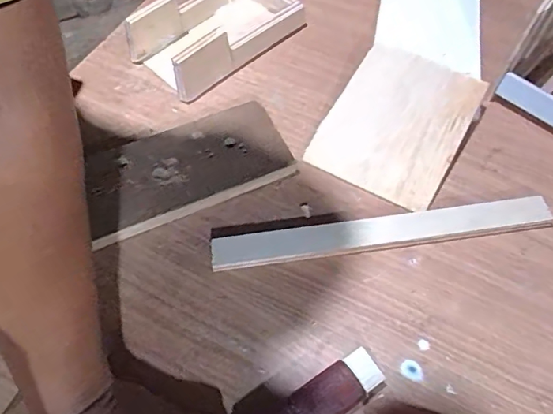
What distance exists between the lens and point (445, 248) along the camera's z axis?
1.491ft

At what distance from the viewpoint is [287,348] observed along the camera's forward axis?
1.323 ft

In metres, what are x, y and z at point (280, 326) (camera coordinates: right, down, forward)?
(0.003, 0.102, 0.412)

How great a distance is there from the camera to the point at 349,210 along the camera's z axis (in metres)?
0.467

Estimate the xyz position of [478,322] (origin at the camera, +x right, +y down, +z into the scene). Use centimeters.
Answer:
(17.3, 9.9, 41.5)

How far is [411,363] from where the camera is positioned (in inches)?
15.58

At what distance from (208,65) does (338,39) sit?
0.164 metres

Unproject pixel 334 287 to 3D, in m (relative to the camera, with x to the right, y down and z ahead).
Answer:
(0.052, 0.072, 0.432)

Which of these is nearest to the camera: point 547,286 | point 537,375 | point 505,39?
point 537,375

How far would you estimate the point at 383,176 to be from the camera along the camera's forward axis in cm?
47.9

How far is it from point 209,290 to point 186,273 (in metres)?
0.028

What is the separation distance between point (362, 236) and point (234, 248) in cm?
11.9

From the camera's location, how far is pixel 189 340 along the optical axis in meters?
0.407

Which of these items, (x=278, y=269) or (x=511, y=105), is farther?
(x=511, y=105)

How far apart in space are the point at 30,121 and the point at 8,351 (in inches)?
6.13

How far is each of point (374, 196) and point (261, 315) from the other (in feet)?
0.528

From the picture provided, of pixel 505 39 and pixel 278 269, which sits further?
pixel 505 39

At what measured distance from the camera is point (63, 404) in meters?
0.324

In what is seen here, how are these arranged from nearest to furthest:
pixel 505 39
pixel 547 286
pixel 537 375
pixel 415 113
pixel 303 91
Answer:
pixel 537 375
pixel 547 286
pixel 415 113
pixel 303 91
pixel 505 39

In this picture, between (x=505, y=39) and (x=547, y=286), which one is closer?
(x=547, y=286)

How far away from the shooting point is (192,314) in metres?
0.419

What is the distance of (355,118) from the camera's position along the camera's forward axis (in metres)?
0.507

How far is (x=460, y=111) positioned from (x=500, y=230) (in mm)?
124
